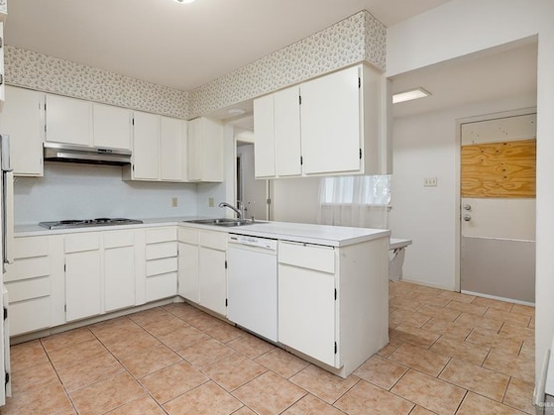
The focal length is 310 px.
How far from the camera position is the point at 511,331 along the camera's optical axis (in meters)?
2.67

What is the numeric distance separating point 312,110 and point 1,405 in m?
2.59

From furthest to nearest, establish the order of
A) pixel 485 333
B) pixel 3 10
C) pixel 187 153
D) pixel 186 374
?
pixel 187 153, pixel 485 333, pixel 186 374, pixel 3 10

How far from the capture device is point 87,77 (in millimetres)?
3021

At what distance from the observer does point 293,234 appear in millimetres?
2193

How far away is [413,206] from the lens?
4225 millimetres

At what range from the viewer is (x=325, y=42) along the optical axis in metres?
2.36

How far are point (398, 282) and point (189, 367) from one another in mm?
3086

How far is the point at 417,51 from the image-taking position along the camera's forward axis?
218cm

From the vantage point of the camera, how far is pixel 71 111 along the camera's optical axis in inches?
116

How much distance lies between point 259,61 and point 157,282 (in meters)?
2.35

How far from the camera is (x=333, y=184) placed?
13.3 ft

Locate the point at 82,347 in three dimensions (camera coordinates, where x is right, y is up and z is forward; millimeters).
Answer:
(-1473, -1060, 2392)

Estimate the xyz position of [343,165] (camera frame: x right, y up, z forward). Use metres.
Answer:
(0.49, 0.31, 2.30)

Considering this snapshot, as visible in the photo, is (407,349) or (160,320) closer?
(407,349)

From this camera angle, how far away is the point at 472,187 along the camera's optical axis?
374cm

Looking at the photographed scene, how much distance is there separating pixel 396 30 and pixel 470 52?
0.57m

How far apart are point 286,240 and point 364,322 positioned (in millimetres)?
756

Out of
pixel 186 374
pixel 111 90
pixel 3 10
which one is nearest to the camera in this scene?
pixel 3 10

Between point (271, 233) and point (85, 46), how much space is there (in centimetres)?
219

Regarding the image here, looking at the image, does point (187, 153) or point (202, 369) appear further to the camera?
point (187, 153)

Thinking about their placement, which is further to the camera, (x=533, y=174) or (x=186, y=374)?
(x=533, y=174)

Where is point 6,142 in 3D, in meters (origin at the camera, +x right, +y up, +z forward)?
(-1.40, 0.34, 1.64)
